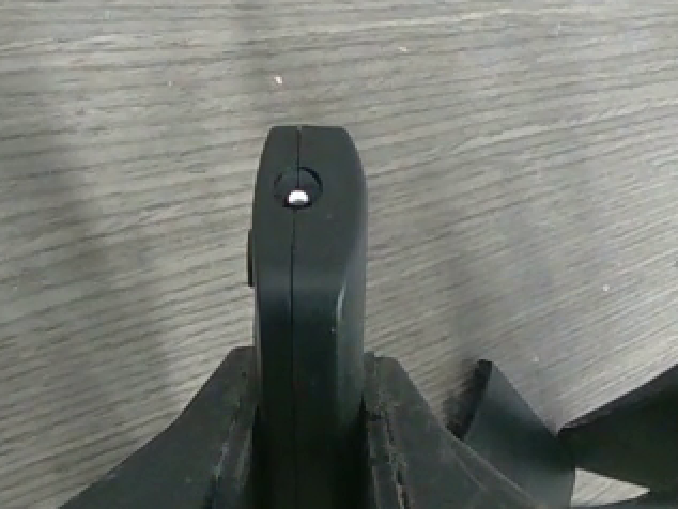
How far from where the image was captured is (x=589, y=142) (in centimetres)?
30.4

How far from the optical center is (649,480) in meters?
0.266

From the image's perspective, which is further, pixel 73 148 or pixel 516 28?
pixel 516 28

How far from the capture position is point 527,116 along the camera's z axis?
0.281 m

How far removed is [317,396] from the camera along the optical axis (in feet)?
0.347

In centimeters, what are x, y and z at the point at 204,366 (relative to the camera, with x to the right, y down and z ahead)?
(-2.9, 2.5, 20.1)

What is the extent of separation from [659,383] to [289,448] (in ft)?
0.541

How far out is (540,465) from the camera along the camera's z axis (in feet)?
0.892

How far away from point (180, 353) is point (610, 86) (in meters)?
0.189

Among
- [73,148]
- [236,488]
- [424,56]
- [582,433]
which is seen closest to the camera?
[236,488]

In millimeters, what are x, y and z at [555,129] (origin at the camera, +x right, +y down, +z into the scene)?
(68, -39, 292)

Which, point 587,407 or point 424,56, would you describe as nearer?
point 424,56

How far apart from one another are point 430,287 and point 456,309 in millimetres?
12

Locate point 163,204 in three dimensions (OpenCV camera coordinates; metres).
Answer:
(-0.037, -0.011, 0.195)

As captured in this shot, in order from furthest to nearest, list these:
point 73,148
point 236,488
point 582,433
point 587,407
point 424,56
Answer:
point 587,407 > point 582,433 > point 424,56 > point 73,148 > point 236,488

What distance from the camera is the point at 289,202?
10.7cm

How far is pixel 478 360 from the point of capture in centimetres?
26.3

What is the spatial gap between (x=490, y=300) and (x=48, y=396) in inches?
5.35

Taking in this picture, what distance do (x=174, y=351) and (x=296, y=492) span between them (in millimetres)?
88

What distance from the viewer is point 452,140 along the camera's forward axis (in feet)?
0.846

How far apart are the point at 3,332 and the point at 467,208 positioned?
0.137 metres

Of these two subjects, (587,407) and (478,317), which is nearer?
(478,317)

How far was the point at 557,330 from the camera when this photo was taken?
289 mm
